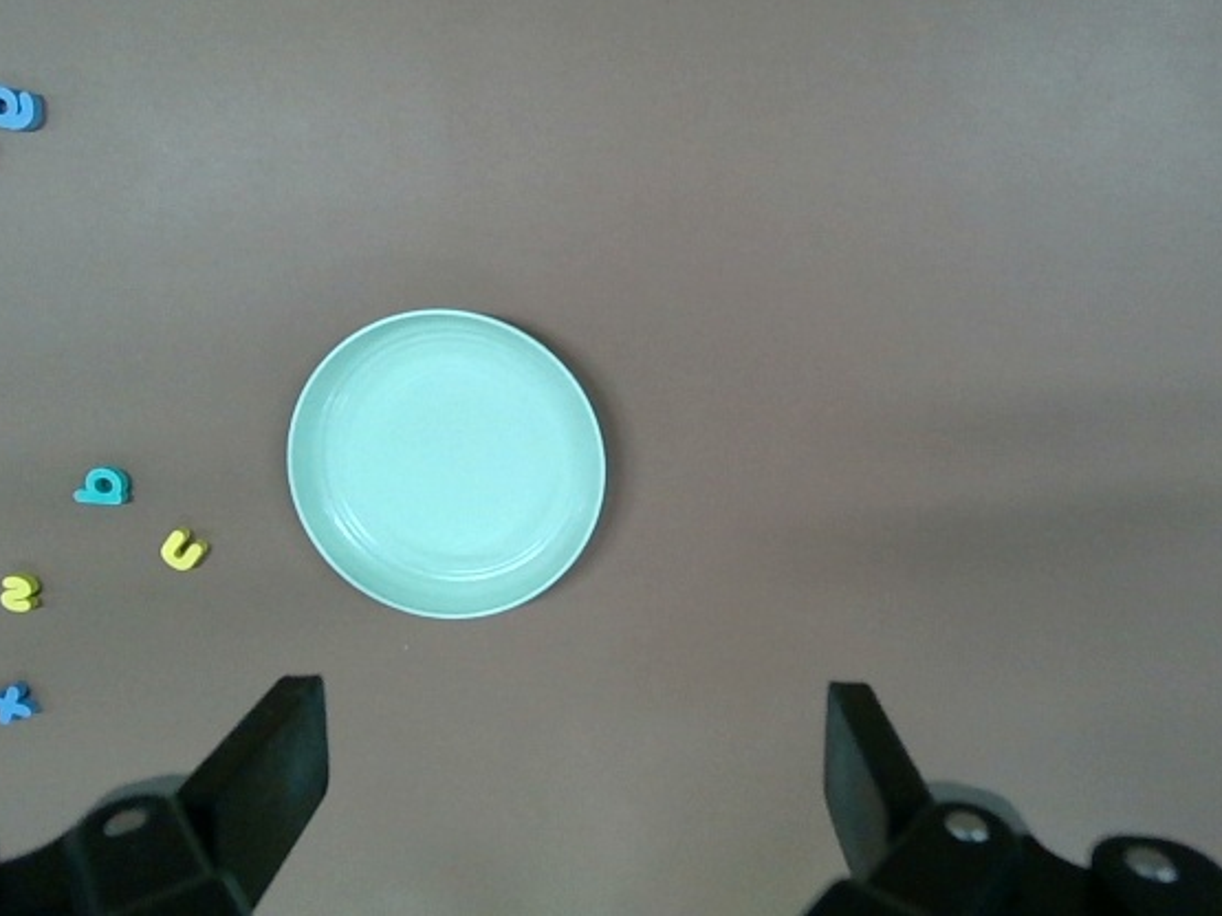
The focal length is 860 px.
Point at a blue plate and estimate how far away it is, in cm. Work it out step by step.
Position in the image: (445, 452)
Edges: (289, 464), (604, 464)
Size in pixels = 604 − 289 = 315 px
Real size ≈ 19.7 cm
Depth = focal length × real size ÷ size in pixels = 860 × 19.7 ÷ 315 = 53.8 cm
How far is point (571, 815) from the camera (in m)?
0.598
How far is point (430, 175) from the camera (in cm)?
52.1
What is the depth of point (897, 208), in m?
0.517
